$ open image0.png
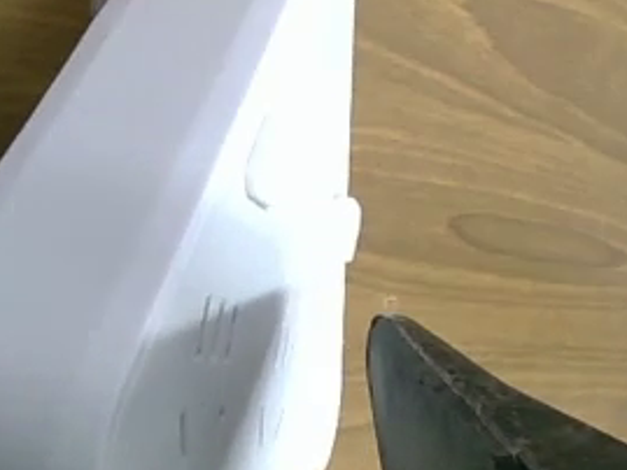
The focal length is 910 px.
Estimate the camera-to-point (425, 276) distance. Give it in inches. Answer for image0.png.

11.8

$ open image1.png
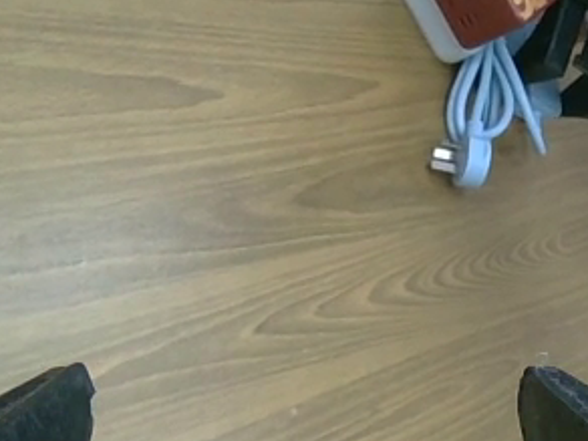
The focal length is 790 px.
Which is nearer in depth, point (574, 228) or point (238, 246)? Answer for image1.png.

point (238, 246)

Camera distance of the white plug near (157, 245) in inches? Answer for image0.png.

4.2

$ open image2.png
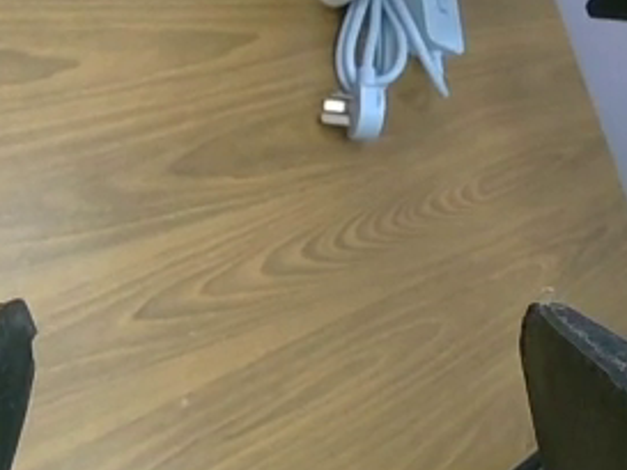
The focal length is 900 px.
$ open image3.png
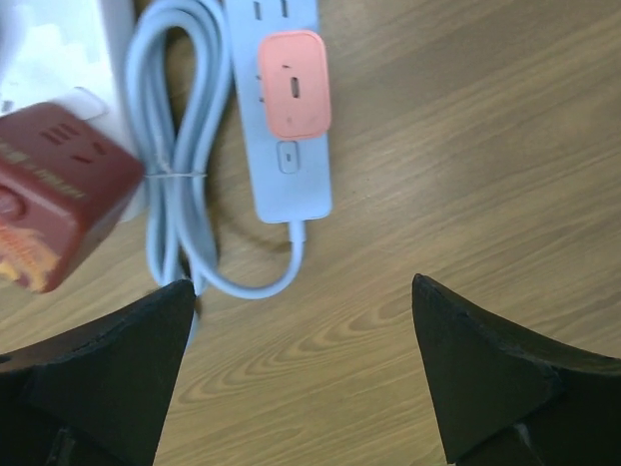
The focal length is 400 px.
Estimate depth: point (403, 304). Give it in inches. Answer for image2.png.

22.8

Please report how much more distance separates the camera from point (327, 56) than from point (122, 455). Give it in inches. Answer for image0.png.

2.3

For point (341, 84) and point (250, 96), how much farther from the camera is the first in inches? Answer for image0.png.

1.7

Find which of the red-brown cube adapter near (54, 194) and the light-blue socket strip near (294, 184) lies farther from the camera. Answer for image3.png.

light-blue socket strip

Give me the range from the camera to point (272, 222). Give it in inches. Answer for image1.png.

17.4

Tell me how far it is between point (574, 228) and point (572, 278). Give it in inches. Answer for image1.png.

1.8

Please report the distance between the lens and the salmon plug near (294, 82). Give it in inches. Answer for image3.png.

6.4

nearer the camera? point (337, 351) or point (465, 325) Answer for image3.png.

point (465, 325)

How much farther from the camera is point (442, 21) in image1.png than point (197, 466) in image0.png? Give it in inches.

17.0

